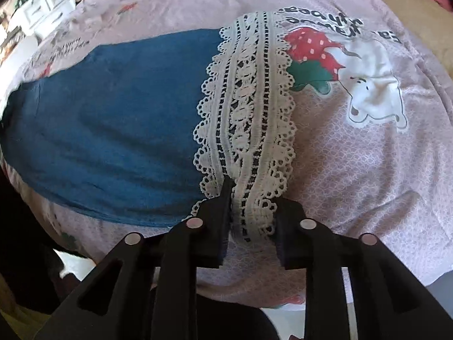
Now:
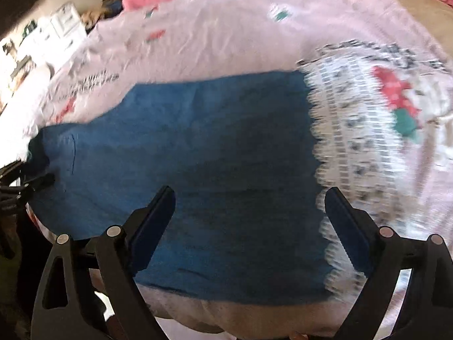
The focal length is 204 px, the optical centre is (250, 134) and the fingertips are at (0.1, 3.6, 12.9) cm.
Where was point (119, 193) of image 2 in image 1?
[60, 129]
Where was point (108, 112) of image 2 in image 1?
[71, 67]
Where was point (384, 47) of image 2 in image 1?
[328, 15]
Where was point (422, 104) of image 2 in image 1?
[349, 63]
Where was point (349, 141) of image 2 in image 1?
[236, 78]
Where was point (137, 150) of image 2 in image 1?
[82, 94]
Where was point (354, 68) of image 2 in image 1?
[265, 19]
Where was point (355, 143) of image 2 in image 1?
[239, 79]
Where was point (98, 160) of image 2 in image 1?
[53, 105]
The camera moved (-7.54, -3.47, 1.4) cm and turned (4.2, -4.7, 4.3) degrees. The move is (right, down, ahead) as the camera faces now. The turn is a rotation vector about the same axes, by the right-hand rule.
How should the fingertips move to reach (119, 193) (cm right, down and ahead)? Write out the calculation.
In image 1: (60, 129)
Lens distortion: too large to triangulate
Depth ≈ 16.0 cm
Right of the camera ≈ -12.4 cm
Down from the camera ≈ 5.6 cm
Offset = (right, down, depth) - fingertips = (-12.4, 5.6, 16.0) - (0.1, 3.6, 12.9) = (-12.5, 2.0, 3.1) cm
Between the fingers? no
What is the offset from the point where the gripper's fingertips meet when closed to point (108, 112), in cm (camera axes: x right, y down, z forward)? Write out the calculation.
In image 1: (71, 67)
Lens distortion: too large to triangulate
Depth ≈ 23.0 cm
Right of the camera ≈ -19.5 cm
Down from the camera ≈ -3.0 cm
Offset = (right, down, depth) - fingertips = (-19.5, -3.0, 23.0) - (0.1, 3.6, 12.9) = (-19.6, -6.6, 10.1) cm
Between the fingers? no
